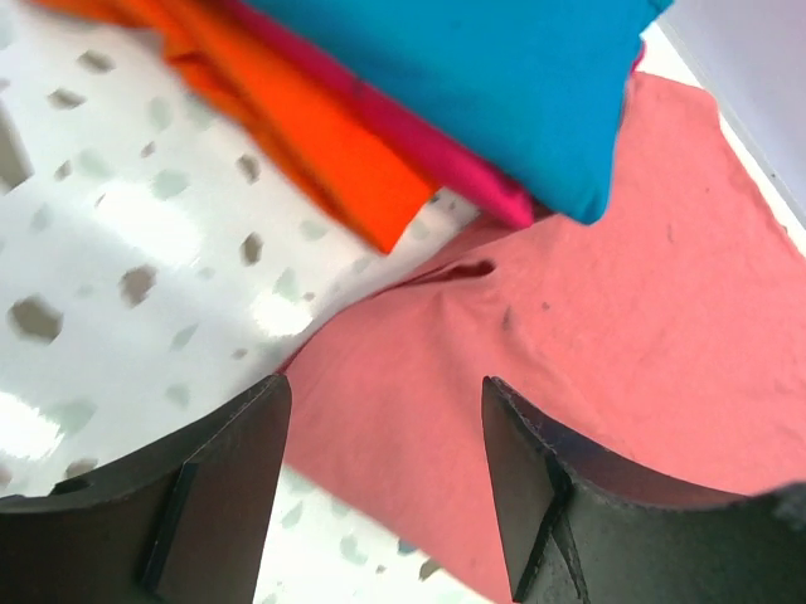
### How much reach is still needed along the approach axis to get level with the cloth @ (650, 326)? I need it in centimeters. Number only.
13.4

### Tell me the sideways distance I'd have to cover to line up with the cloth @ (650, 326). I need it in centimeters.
right by 17.6

